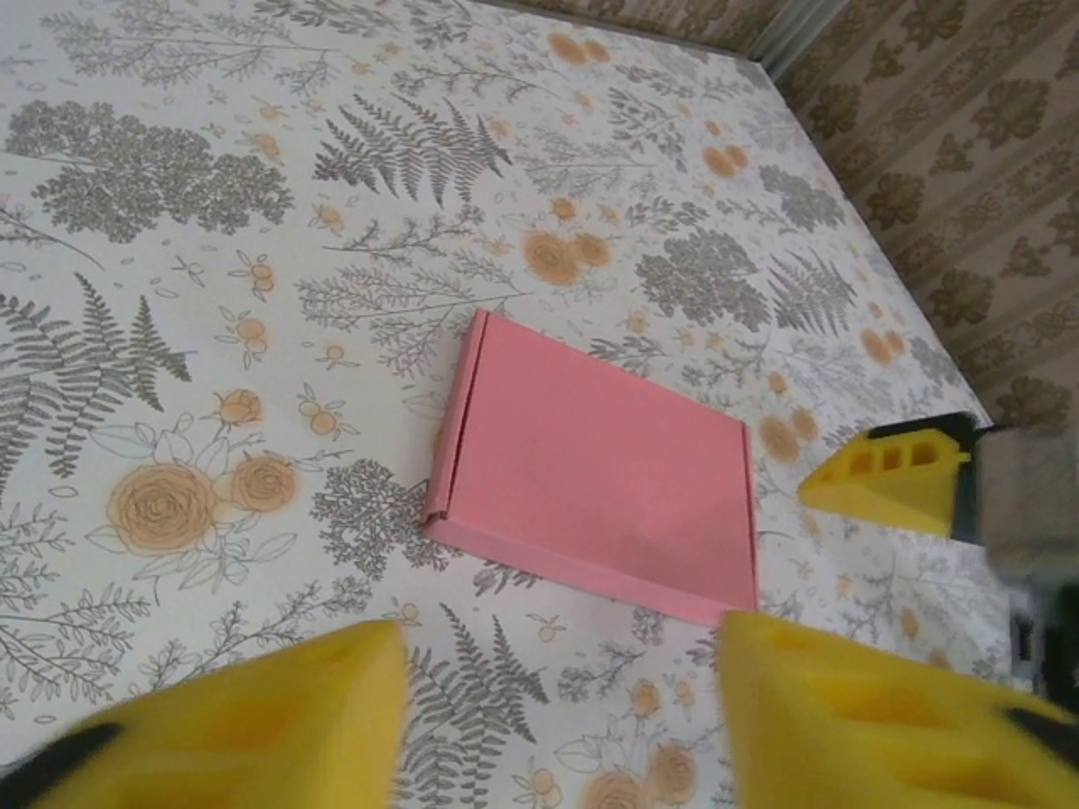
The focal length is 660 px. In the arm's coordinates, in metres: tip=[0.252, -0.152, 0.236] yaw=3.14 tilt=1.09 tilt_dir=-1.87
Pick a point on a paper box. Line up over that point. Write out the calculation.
Paper box: pixel (582, 476)
Where the gripper would land: (288, 756)
Gap right in the picture ~ 0.124 m
Gap up in the picture ~ 0.136 m
Picture right, in the arm's axes = (cos(yaw), sin(yaw)) = (cos(3.14), sin(3.14)) = (-1.000, 0.002)
Picture up, in the arm's axes = (-sin(yaw), cos(yaw)) = (-0.002, -1.000)
Move = gap right * picture right + gap up * picture up = 0.124 * (-1.000, 0.002) + 0.136 * (-0.002, -1.000) = (-0.124, -0.136) m
Goal = tip + move = (0.252, -0.152) + (-0.124, -0.136) = (0.128, -0.288) m
Length of the move = sqrt((-0.124)**2 + (-0.136)**2) = 0.184 m
Lined up before the move (within 0.02 m)? 0.184 >= 0.02, so no
